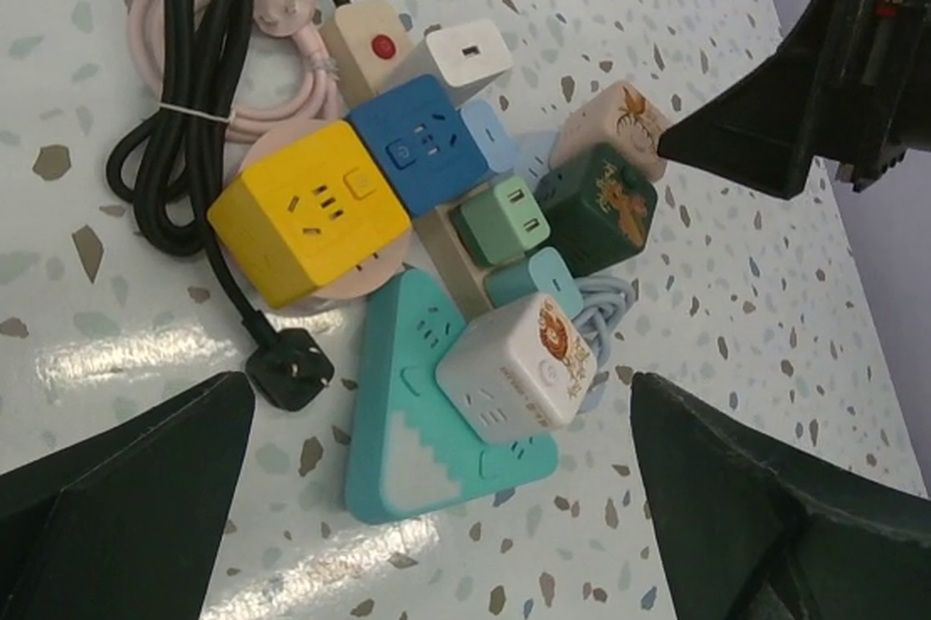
<question>If tape were laid horizontally from the left edge of the picture, which would it reach using less tape, the white cube at pixel column 515, row 357 or the yellow cube at pixel column 305, row 214?</question>
<answer>the yellow cube</answer>
<question>Which side of the white cube at pixel column 515, row 357 needs a block so the yellow cube at pixel column 305, row 214 can't slide sideways into it, right or left, from the camera's view?</question>
<answer>left</answer>
